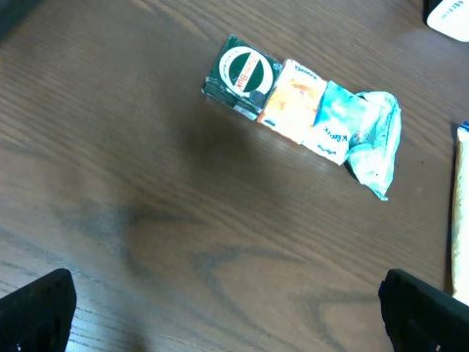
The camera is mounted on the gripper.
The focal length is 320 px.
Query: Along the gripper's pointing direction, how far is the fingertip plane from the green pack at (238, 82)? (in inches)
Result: It's 9.5 inches.
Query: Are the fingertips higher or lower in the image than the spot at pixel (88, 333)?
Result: The fingertips are higher in the image.
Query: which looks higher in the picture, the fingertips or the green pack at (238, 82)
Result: The green pack at (238, 82) is higher in the picture.
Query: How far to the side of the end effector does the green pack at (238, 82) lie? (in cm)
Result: 1.3 centimetres to the right, roughly.
